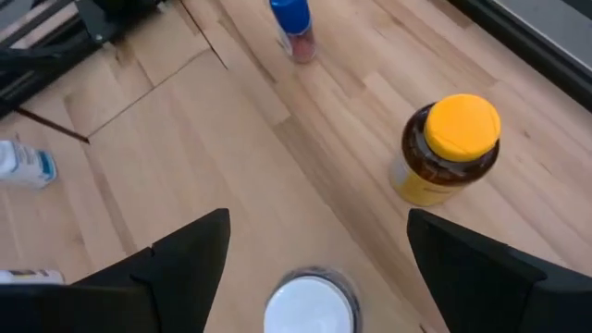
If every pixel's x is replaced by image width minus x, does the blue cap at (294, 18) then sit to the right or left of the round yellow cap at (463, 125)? right
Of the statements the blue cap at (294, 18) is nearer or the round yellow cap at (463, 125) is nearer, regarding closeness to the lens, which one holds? the round yellow cap is nearer
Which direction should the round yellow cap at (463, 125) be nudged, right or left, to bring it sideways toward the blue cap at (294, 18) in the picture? left
